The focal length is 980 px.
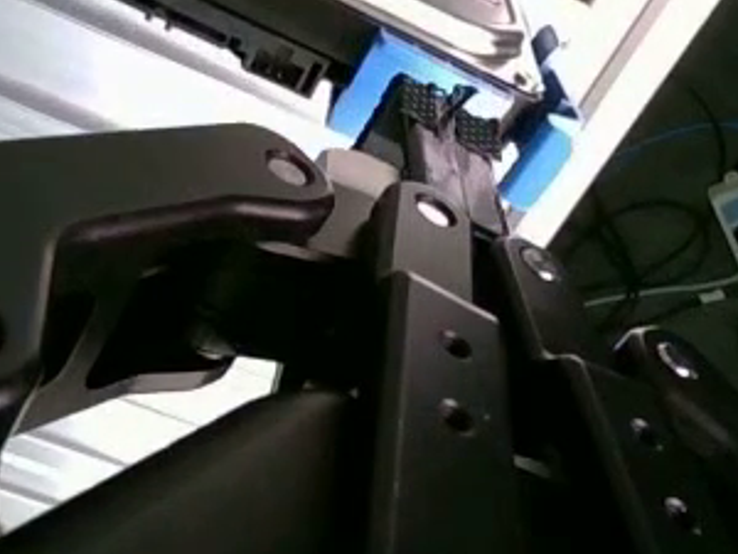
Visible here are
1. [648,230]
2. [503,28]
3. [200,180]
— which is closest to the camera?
[200,180]

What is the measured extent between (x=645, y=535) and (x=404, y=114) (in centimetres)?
9.1

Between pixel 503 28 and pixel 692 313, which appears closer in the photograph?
pixel 503 28

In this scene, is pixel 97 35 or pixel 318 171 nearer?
pixel 318 171

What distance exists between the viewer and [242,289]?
0.368 feet

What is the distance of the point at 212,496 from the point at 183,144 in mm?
47

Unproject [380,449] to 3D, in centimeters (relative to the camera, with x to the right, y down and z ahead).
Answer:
(0.1, 1.4, 7.8)

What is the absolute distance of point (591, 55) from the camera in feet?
1.07

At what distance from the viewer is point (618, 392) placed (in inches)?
3.91

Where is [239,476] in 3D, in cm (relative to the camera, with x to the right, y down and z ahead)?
(-1.0, 1.6, 7.8)

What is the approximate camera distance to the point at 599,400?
9.7 centimetres

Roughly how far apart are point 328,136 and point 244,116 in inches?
1.21

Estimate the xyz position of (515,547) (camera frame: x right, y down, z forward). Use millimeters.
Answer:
(11, 20, 74)

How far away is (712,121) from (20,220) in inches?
48.69

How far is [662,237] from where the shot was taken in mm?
1326

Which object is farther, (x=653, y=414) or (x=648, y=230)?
(x=648, y=230)

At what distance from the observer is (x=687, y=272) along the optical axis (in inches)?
53.33

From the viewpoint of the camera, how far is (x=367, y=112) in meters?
0.17

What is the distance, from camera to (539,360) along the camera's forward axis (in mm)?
107

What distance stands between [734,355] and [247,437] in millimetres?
1452

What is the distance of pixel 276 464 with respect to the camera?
8.1 cm

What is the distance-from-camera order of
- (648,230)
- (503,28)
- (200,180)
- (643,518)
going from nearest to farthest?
1. (643,518)
2. (200,180)
3. (503,28)
4. (648,230)

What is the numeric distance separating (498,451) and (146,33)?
0.27 meters
